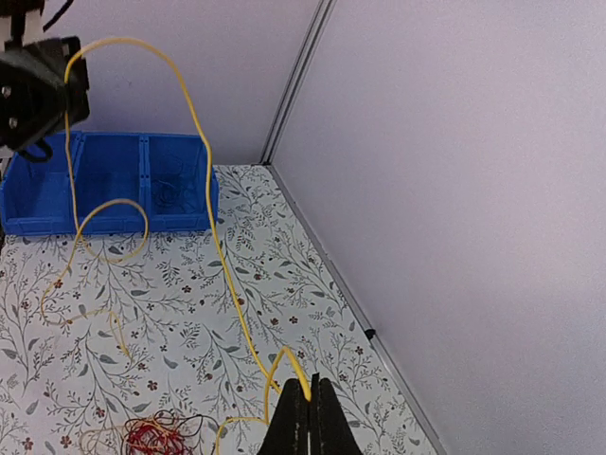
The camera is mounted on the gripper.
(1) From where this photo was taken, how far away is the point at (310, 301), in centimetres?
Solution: 65.5 centimetres
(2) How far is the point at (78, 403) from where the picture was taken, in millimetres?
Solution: 344 millimetres
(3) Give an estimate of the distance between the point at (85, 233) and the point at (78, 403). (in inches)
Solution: 13.3 inches
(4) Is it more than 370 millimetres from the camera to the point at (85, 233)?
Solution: yes
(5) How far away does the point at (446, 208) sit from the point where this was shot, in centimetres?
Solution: 50.9 centimetres
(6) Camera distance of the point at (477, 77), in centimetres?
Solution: 42.7 centimetres
